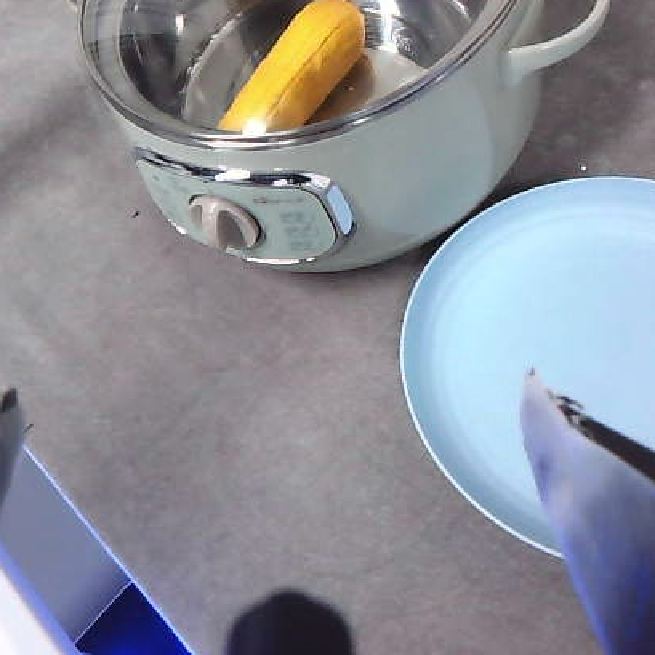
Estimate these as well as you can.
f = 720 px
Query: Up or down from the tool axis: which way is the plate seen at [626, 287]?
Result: Down
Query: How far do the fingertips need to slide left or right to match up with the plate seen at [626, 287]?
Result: Right by 18.2cm
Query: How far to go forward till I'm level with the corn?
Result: 31.0cm
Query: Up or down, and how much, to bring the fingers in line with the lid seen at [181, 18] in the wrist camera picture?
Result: Up by 5.5cm
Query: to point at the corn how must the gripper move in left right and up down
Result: Right by 2.3cm, up by 4.0cm
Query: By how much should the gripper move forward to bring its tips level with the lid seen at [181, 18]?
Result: 36.1cm
